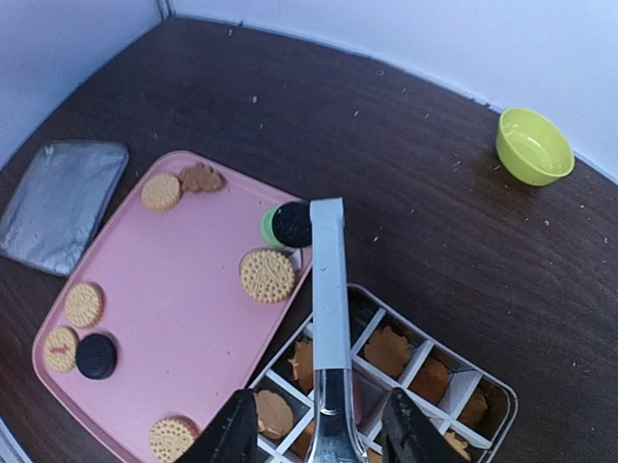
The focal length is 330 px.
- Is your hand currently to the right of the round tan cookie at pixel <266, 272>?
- yes
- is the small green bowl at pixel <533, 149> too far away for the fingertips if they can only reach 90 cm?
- no
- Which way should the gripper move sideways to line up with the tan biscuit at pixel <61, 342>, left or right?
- left
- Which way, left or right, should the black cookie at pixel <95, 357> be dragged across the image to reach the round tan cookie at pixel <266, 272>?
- right
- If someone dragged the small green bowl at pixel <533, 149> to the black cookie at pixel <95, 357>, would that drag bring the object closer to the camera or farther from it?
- closer
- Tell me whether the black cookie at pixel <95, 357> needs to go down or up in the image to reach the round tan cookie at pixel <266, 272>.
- up
